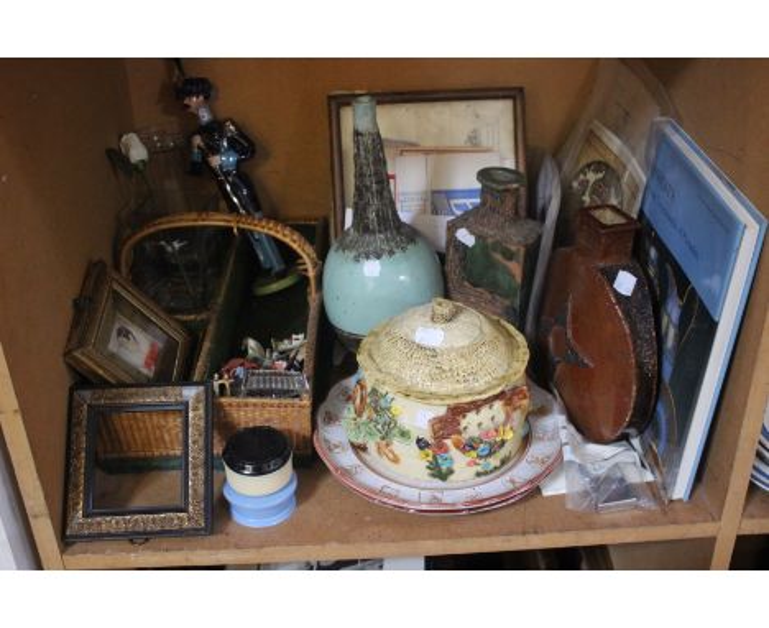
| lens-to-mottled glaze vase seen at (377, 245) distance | 4.7 feet. |
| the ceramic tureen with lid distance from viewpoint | 4.2 feet. |
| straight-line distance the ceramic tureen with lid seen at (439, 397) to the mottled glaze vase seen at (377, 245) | 0.7 feet. |
